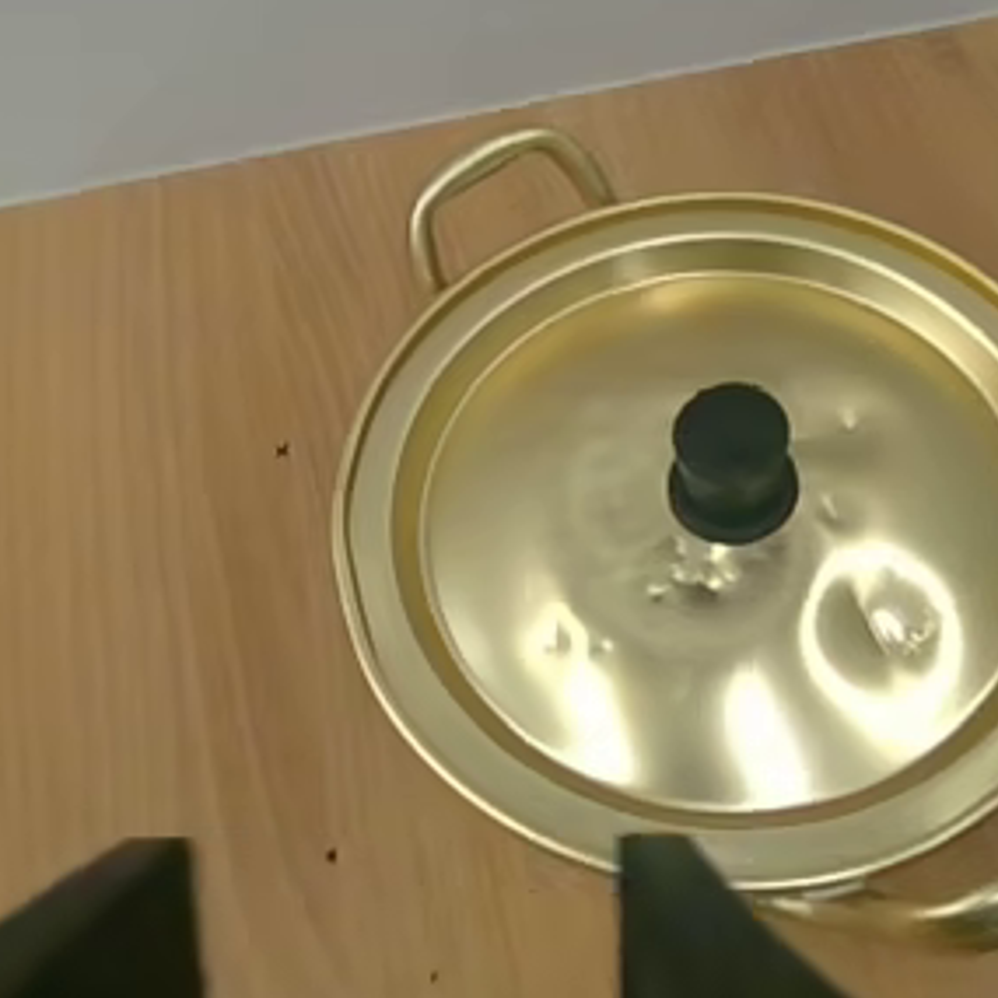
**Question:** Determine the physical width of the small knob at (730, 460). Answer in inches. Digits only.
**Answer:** 0.9

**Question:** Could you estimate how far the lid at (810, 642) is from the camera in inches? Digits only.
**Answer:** 10.9

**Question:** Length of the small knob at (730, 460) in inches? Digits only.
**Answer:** 1.3

